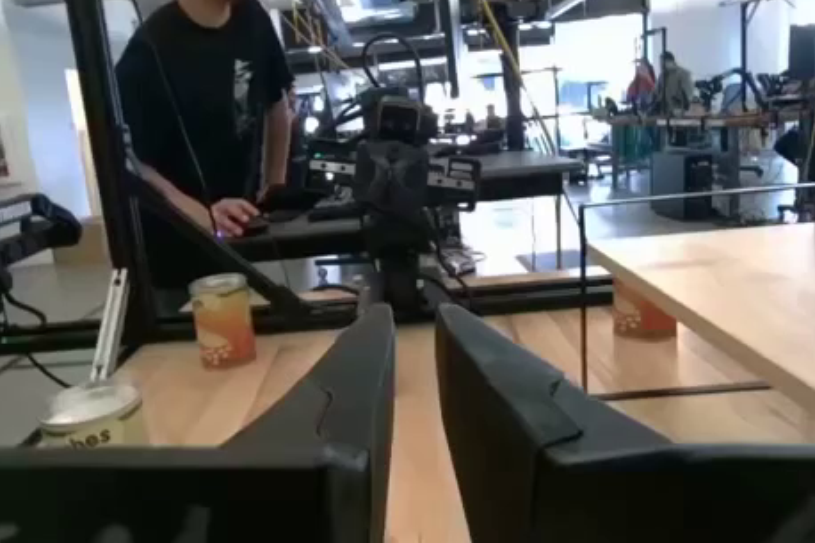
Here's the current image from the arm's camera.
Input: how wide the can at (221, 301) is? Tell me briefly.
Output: About 6.4 cm.
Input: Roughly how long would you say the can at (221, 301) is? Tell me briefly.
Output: That's around 10.7 cm.
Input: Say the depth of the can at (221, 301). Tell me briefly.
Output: 66.0 cm or so.
